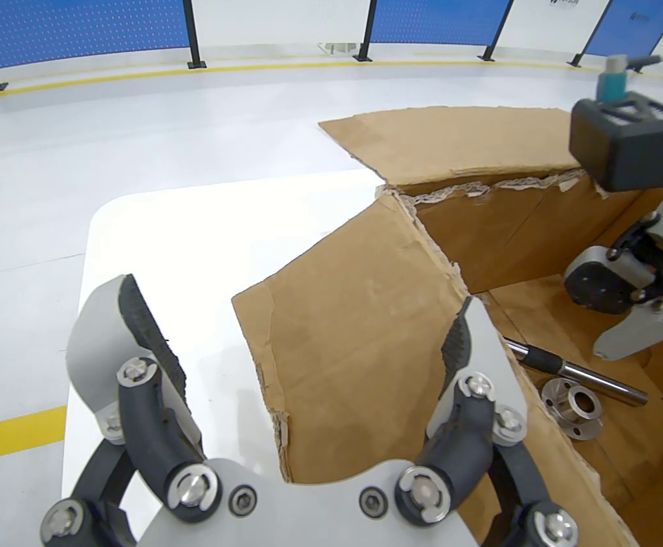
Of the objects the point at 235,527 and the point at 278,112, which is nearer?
the point at 235,527

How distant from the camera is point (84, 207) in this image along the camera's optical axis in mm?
1211

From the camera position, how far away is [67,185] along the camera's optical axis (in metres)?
1.276

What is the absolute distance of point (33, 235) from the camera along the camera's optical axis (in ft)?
3.567

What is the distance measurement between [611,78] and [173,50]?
2.745 metres

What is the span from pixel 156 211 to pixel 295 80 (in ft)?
7.523

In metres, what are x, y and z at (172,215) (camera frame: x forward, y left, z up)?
(0.358, 0.191, 0.069)

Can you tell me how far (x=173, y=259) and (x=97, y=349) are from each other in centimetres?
26.5

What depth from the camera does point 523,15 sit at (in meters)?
3.023

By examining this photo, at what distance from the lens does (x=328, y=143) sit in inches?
69.79

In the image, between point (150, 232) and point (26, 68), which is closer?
point (150, 232)

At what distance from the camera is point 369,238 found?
0.159 metres

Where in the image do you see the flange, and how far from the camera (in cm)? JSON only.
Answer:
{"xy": [574, 402], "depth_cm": 26.5}

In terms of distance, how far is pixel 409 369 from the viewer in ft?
0.406

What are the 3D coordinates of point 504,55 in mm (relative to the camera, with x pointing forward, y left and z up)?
(3298, -1794, 2265)

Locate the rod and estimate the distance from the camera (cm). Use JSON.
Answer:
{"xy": [576, 375], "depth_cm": 29.2}

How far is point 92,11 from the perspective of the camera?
1741mm

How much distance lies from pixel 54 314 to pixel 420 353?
1.240 m

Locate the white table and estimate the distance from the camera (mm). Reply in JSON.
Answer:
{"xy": [162, 235], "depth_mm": 337}

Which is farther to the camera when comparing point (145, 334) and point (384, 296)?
point (384, 296)
